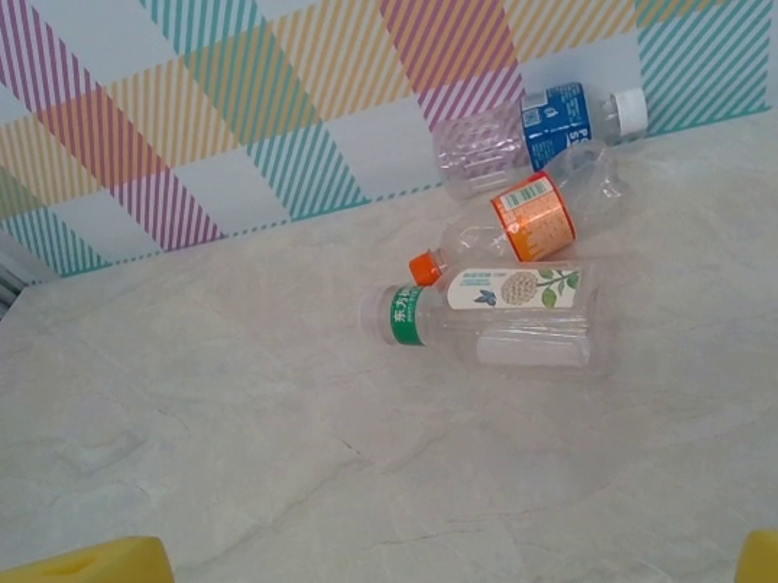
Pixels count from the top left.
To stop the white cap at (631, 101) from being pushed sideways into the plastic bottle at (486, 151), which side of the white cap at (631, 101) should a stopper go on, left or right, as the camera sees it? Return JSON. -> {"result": "left"}
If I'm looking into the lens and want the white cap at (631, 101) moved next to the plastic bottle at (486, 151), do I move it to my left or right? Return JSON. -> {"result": "right"}
